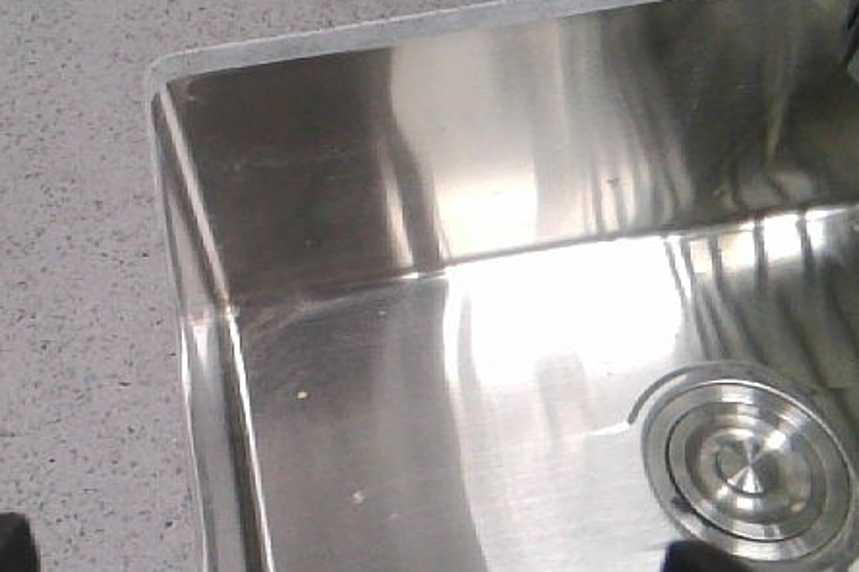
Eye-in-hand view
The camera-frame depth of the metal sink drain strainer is fifty-two centimetres.
